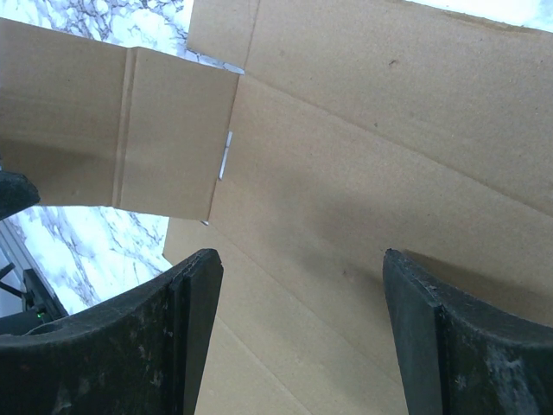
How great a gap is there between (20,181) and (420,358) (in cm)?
15.9

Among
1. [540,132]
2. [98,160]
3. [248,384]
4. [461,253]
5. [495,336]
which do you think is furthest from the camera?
[248,384]

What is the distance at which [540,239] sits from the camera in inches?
4.35

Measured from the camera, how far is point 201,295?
0.13 meters

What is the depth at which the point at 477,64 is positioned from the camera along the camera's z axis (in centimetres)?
11.8

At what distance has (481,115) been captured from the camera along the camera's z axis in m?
0.12

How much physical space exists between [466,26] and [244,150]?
0.399ft

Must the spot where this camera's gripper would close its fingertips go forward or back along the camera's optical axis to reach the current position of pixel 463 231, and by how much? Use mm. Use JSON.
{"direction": "back", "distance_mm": 21}

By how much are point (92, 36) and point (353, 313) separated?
31.0cm

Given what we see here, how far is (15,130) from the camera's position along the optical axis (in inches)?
6.95

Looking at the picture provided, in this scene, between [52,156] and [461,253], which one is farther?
[52,156]

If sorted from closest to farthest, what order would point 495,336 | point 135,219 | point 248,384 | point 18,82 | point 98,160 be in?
point 495,336 < point 18,82 < point 98,160 < point 248,384 < point 135,219

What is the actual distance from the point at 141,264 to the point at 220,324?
0.10m

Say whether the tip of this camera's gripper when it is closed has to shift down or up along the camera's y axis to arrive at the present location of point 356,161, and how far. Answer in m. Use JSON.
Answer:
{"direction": "up", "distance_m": 0.039}

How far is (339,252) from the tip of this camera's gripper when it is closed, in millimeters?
27

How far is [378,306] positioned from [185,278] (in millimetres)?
86

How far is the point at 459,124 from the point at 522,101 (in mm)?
20

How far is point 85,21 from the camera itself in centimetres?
33.1

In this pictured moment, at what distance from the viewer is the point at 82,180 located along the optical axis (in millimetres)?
198

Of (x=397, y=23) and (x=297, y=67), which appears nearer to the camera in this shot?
(x=397, y=23)

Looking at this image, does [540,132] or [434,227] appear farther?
[434,227]

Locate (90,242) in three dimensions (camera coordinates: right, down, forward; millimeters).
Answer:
(-181, 34, 384)

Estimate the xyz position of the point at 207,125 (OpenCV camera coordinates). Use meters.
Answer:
(-0.037, -0.045, 0.210)

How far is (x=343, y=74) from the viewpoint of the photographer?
157 mm

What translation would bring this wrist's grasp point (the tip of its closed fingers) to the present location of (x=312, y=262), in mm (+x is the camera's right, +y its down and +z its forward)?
(8, 7, 32)

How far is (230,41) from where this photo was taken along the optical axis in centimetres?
20.5

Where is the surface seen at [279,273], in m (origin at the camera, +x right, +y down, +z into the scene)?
(0.002, 0.035, 0.198)
